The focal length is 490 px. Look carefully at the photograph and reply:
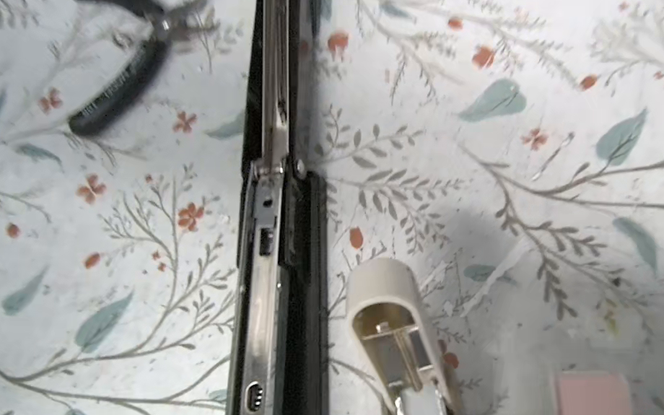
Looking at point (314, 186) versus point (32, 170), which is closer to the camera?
point (314, 186)

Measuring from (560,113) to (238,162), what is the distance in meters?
0.157

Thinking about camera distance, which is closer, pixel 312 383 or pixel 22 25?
pixel 312 383

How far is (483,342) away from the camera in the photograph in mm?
191

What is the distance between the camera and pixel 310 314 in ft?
0.686

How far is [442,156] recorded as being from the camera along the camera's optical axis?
22.2 centimetres

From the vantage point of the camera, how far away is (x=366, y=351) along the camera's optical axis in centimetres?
15.1

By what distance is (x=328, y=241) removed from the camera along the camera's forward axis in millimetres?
227

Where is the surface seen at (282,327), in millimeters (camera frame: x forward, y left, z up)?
(196, 17, -43)

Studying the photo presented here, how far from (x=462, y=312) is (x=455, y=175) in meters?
0.059

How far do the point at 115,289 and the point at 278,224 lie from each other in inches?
3.75

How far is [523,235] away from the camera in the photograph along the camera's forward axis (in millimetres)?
198

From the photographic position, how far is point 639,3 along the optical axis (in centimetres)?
21.3

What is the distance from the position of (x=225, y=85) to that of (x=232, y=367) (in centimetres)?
14.3

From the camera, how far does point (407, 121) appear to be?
0.234 meters

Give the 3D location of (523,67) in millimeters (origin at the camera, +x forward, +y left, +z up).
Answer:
(223, -94, 65)

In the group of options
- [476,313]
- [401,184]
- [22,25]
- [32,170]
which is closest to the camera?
[476,313]

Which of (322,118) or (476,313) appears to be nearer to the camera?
(476,313)

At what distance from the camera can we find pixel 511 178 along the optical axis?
208mm

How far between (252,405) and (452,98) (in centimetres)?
15.1

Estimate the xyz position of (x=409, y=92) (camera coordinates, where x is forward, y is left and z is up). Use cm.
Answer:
(23.9, -4.0, 5.4)

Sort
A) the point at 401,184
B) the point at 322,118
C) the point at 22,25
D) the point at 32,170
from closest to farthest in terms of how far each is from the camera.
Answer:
the point at 401,184
the point at 322,118
the point at 32,170
the point at 22,25

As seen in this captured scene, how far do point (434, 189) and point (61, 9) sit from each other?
9.83 inches
